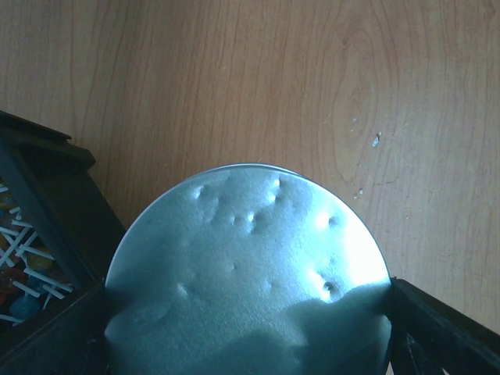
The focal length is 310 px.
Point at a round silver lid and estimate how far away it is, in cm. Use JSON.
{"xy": [247, 273], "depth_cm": 8.2}
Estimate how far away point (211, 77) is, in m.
0.204
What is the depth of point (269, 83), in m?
0.202
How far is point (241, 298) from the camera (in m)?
0.081
